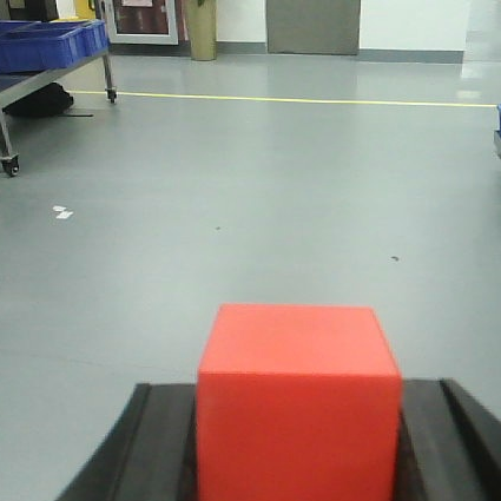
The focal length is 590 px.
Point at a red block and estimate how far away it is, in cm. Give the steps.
Pixel: (300, 388)
Edge pixels: (196, 423), (397, 426)
Apparent span = sqrt((397 - 196)**2 + (426 - 423)**2) = 201 px
Actual span ~ 3.4 cm
Distance = focal length * actual span / apparent span = 590 * 3.4 / 201 = 10.0 cm
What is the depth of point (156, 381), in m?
1.55
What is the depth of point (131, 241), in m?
2.27
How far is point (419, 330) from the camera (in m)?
1.76
